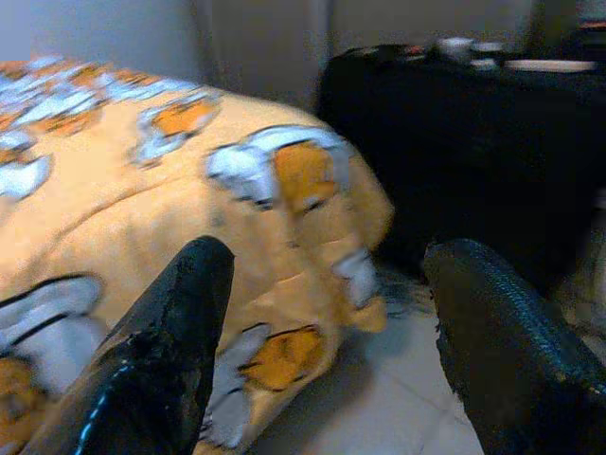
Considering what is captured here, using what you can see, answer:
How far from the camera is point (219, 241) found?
0.10m

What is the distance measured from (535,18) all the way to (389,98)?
16.17 inches

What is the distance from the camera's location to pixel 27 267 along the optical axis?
384 millimetres

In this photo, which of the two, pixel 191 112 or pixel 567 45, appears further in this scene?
pixel 567 45

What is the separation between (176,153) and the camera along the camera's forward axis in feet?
1.73

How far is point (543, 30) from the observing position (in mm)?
960

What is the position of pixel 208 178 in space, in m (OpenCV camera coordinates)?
(-0.123, -0.061, 0.500)

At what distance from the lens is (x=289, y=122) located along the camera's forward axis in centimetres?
60.9

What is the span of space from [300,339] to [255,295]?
0.435 feet

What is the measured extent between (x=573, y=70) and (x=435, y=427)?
79.1 cm

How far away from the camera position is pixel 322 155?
2.004 feet

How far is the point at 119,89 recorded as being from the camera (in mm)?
776

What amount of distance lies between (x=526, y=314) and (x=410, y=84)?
35.78 inches

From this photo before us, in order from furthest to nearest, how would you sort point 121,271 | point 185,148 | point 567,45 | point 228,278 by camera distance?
point 567,45, point 185,148, point 121,271, point 228,278

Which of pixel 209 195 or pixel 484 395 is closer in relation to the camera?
pixel 484 395

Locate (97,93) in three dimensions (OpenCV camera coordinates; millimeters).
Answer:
(-415, -267, 768)

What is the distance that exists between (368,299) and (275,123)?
0.36m

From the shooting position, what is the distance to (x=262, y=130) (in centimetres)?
57.9

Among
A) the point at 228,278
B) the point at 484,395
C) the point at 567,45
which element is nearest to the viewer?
the point at 484,395

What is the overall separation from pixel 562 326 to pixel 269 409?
0.65 metres

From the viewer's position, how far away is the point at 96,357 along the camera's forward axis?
0.06 m

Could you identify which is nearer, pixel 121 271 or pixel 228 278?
pixel 228 278

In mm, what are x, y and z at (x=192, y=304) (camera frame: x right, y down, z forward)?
(-21, 15, 72)
